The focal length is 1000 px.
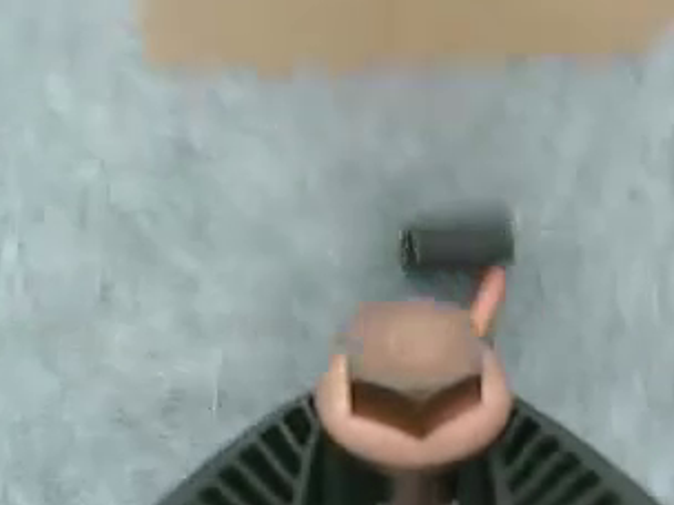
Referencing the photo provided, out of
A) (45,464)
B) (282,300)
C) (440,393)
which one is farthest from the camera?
(282,300)

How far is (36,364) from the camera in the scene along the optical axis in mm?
303

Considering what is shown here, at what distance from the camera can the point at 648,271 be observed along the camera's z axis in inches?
13.55

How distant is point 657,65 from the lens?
0.38 m

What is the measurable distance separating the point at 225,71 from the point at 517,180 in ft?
0.35

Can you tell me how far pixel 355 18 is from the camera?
321 millimetres

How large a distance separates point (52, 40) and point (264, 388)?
0.13 m

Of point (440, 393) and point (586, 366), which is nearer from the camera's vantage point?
point (440, 393)

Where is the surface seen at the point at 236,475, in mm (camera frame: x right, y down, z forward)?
(-11, 24, 112)

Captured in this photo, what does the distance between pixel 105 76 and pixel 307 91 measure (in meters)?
0.07

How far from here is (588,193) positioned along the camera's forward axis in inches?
13.82

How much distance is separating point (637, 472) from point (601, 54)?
0.15 m

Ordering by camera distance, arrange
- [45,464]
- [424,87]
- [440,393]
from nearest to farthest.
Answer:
[440,393] → [45,464] → [424,87]

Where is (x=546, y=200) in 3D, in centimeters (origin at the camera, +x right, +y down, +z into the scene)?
(7.4, -1.8, 34.7)

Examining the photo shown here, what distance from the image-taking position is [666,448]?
1.060 feet

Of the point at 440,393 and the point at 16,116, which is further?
the point at 16,116

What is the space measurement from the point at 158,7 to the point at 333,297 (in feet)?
0.34

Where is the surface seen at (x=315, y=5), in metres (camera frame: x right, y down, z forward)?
(-0.006, -0.077, 0.312)

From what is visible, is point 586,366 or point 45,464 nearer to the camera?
point 45,464

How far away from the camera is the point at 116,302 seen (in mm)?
312

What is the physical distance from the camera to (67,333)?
0.31 meters

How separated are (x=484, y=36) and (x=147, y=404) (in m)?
0.16

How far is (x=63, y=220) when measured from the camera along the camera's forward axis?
318mm
